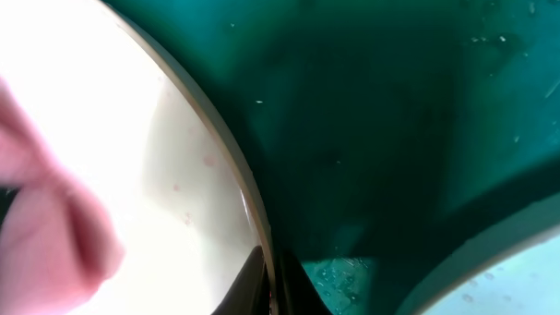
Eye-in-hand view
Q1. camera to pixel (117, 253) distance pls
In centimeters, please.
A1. Roughly 11.4 cm.

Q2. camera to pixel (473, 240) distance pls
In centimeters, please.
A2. Roughly 8.0 cm.

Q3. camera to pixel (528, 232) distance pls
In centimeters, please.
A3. Roughly 7.3 cm.

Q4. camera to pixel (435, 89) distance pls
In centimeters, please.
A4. Roughly 7.2 cm.

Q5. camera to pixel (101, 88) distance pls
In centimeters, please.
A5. Roughly 9.2 cm.

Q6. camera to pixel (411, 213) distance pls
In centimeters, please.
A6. Roughly 8.5 cm.

